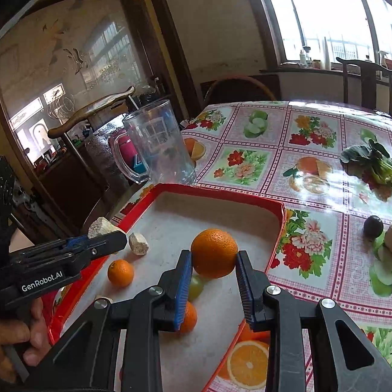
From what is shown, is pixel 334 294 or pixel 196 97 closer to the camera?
pixel 334 294

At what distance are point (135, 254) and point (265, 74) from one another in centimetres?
161.7

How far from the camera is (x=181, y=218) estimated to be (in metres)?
0.263

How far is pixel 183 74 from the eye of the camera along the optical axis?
146.3 centimetres

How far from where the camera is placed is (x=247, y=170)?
0.304m

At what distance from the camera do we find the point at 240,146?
13.88 inches

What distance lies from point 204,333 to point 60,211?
1.202 meters

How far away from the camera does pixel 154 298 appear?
0.235ft

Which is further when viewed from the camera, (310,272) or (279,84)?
(279,84)

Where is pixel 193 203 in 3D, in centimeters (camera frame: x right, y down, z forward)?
(-0.3, 1.1, 26.9)

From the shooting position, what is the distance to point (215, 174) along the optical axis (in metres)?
0.328

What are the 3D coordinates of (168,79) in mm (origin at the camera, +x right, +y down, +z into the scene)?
(-251, -991, 1344)

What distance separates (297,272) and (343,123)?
33.0 centimetres

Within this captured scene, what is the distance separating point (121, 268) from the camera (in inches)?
7.65

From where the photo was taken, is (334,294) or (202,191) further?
(202,191)

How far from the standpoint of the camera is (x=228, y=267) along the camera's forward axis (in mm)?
114

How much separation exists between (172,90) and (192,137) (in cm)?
128.7
